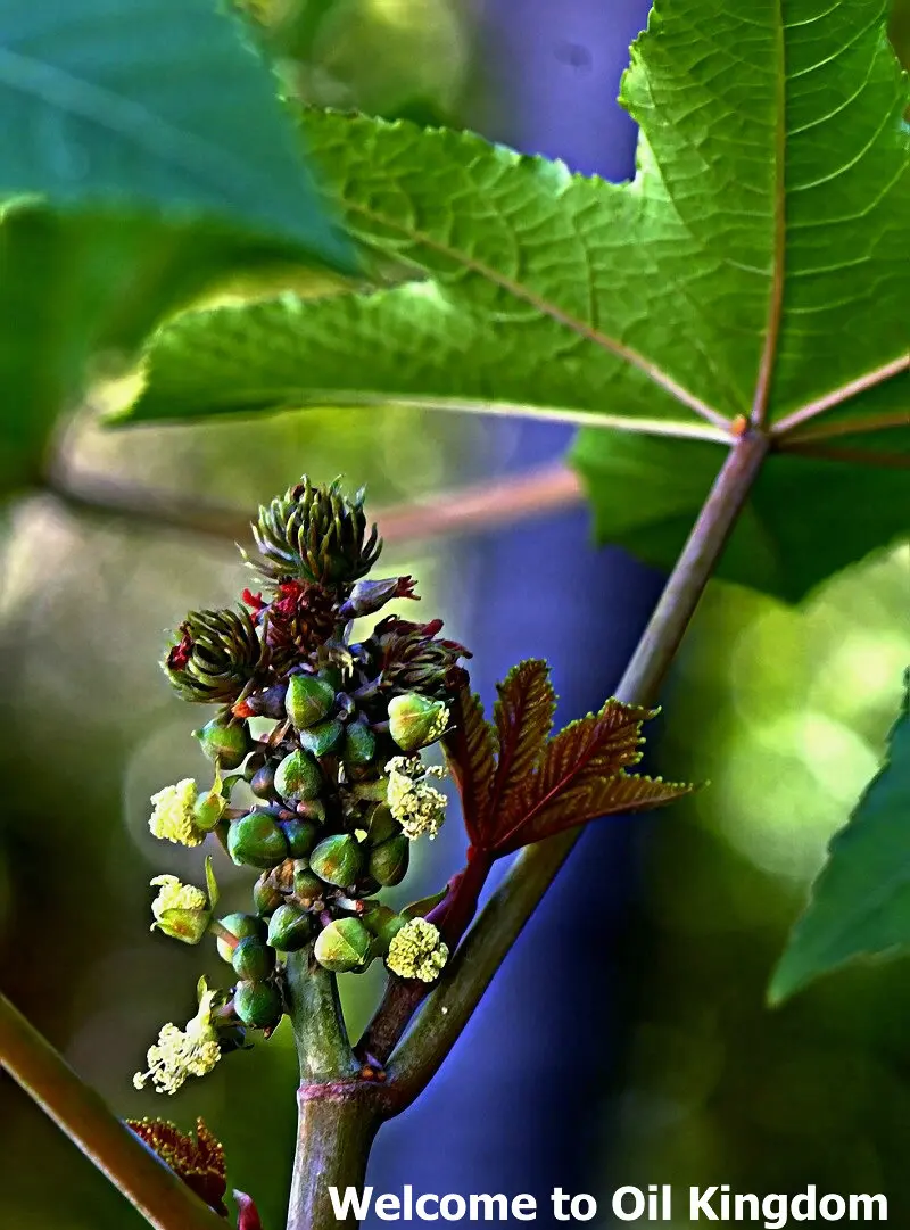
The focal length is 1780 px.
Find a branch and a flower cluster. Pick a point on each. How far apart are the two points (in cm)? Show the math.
Branch: pixel (556, 849), depth ≈ 28.1 cm
Flower cluster: pixel (303, 769), depth ≈ 26.0 cm
Difference across the image ≈ 4.1 cm
Depth difference = 28.1 - 26.0 = 2.1 cm
Total distance = sqrt(difference across the image^2 + depth difference^2) = sqrt(4.1^2 + 2.1^2) = 4.6 cm
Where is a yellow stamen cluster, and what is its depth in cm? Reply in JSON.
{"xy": [182, 1051], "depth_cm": 26.2}
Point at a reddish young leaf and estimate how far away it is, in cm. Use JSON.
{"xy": [471, 760], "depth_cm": 28.1}
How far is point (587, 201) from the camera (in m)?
0.349
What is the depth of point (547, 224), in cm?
35.5
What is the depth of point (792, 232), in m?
0.345
